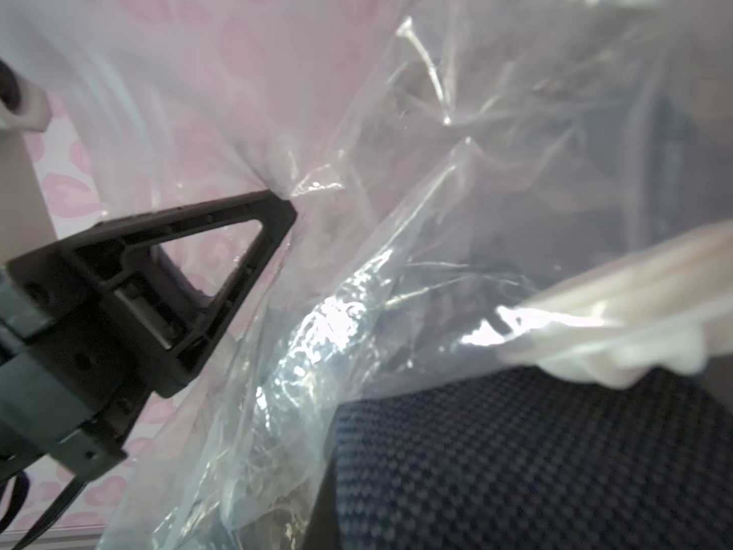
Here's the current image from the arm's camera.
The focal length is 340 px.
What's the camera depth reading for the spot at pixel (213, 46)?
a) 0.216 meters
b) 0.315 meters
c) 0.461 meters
c
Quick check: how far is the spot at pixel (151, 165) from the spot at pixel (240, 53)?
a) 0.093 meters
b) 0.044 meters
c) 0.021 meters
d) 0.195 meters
d
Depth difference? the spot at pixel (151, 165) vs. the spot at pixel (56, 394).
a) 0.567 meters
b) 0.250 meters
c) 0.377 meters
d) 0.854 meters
c
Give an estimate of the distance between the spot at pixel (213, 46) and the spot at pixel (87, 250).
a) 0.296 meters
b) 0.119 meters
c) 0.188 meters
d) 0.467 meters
d
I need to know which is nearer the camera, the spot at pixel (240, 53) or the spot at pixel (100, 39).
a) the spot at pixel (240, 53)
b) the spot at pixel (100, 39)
b
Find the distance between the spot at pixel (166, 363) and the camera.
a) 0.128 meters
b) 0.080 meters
a
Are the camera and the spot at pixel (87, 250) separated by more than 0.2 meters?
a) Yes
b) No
b
